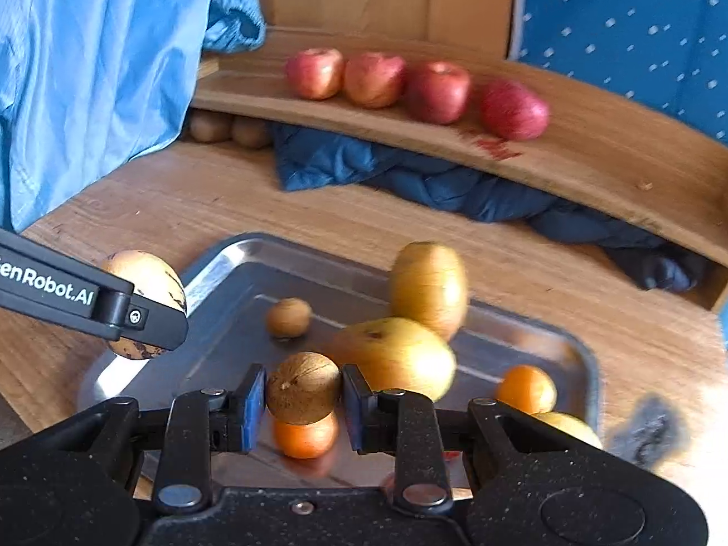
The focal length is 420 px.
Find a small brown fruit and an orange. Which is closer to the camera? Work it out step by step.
Small brown fruit: at (302, 390), depth ≈ 13.1 cm
Orange: at (525, 387), depth ≈ 20.3 cm
Compare the depths: 13.1 < 20.3
Closer: small brown fruit
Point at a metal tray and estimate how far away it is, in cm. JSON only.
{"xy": [231, 286], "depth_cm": 31.2}
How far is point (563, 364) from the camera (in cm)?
24.0
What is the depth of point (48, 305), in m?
0.097
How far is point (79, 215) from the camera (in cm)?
39.6
